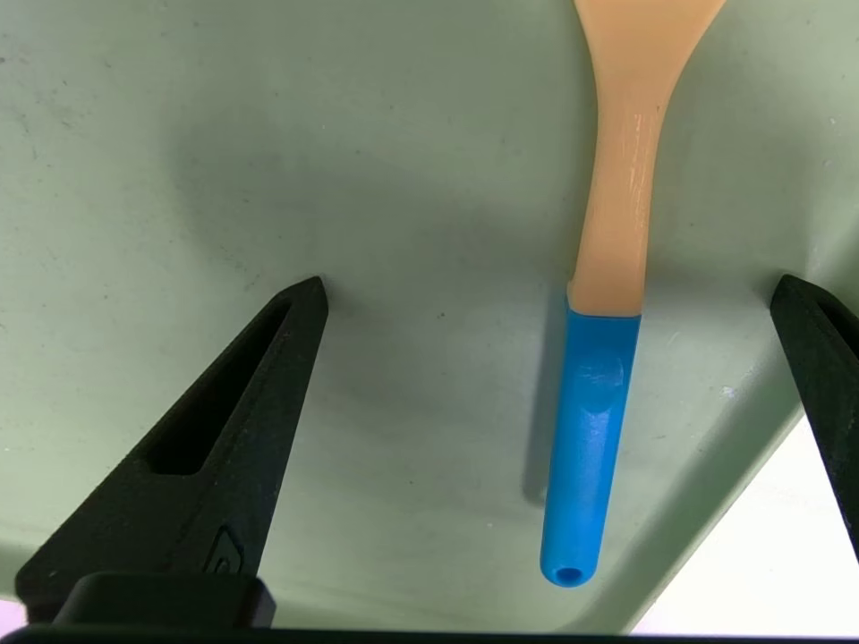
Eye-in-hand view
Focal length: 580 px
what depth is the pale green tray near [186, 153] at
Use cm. 10.9cm
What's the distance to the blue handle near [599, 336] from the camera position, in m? 0.112m
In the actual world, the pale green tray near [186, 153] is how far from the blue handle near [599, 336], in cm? 8.6cm
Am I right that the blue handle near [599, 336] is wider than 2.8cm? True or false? false
